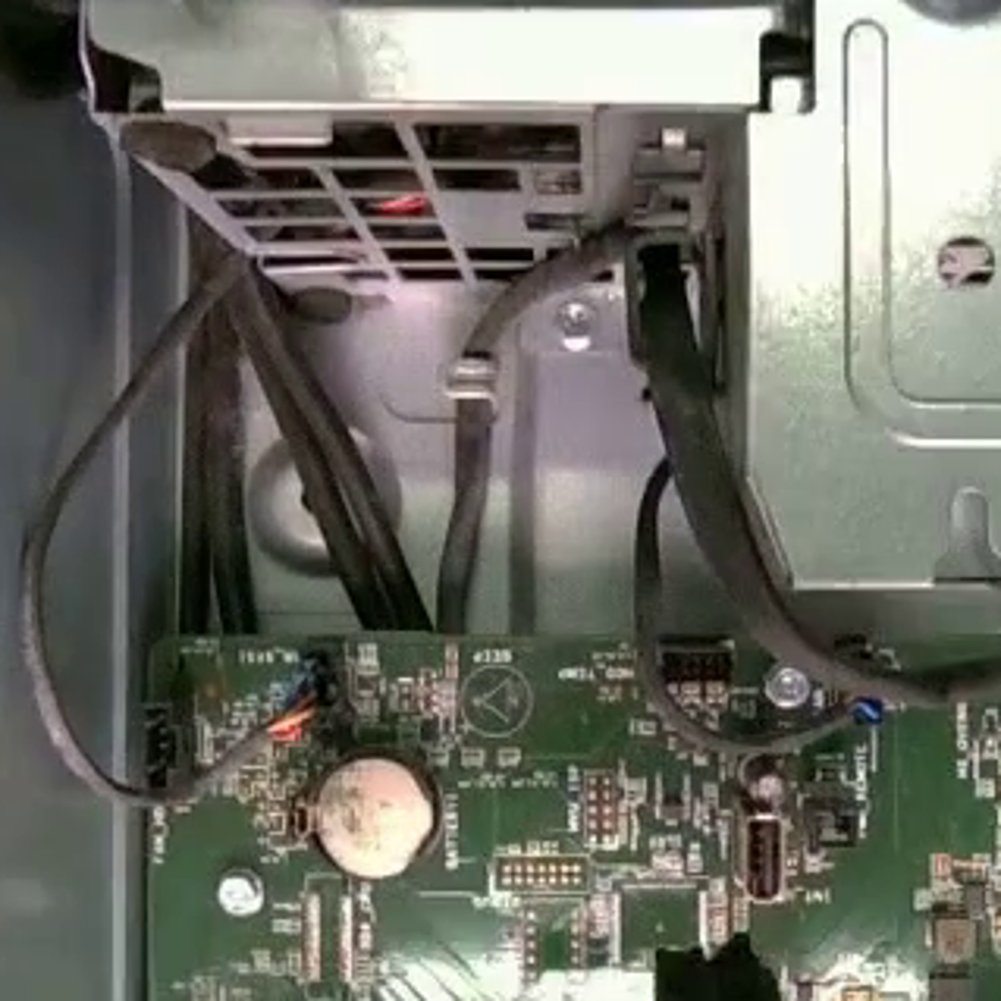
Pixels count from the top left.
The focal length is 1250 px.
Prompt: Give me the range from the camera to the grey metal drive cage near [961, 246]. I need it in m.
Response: 0.137 m

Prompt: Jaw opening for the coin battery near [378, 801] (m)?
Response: 0.020 m

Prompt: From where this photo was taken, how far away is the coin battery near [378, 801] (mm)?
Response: 208 mm

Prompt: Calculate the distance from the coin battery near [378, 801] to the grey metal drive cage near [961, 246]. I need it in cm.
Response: 13.0 cm

